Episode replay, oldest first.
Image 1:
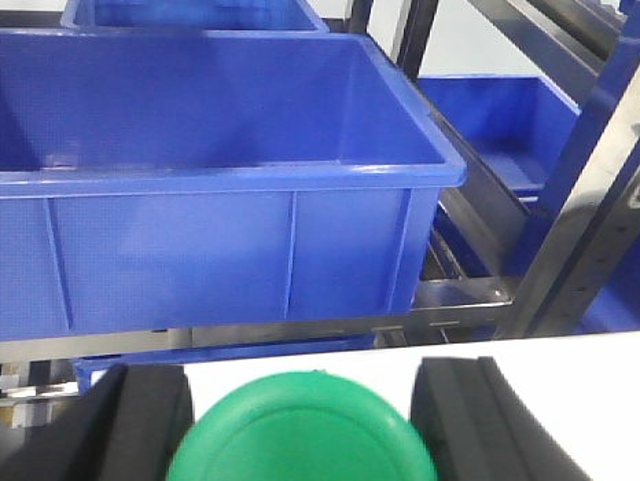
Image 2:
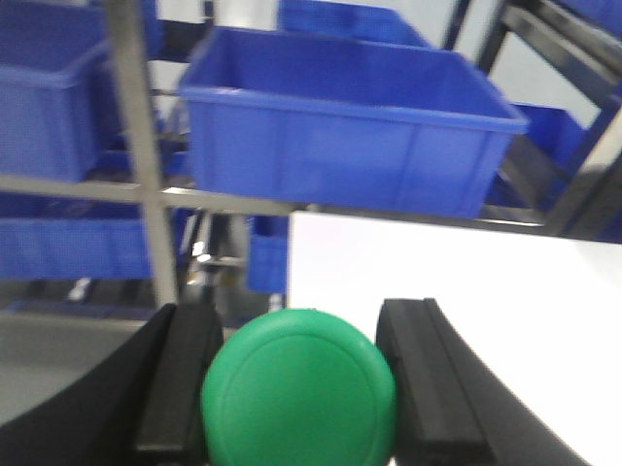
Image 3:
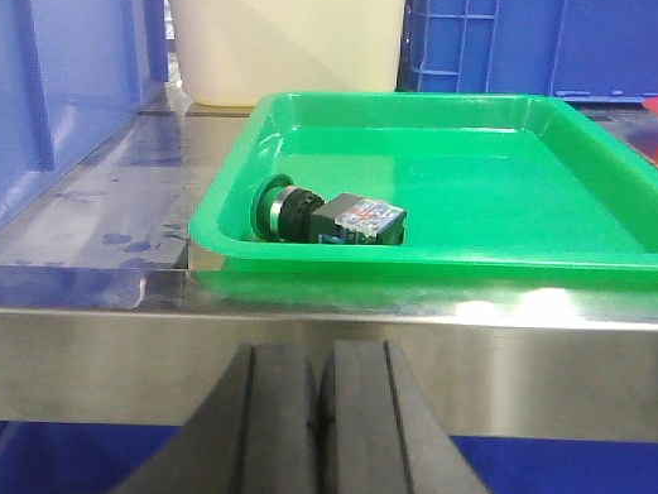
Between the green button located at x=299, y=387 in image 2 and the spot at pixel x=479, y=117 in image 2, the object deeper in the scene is the spot at pixel x=479, y=117 in image 2.
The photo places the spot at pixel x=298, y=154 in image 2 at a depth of 69 centimetres.
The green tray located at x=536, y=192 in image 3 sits 42 centimetres from the camera.
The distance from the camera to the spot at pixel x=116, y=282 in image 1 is 57 centimetres.
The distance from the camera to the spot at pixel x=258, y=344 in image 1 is 67 centimetres.
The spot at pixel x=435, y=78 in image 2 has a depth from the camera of 95 centimetres.
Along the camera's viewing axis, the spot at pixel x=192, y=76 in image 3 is 61 centimetres out.
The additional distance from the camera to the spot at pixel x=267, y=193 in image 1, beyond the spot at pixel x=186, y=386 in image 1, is 43 centimetres.
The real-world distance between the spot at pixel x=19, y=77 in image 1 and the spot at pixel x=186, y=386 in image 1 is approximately 77 centimetres.
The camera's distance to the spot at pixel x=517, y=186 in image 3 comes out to 43 centimetres.
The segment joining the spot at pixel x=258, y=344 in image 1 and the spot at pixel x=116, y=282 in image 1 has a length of 17 centimetres.
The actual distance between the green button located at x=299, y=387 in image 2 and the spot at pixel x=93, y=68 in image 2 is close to 69 centimetres.
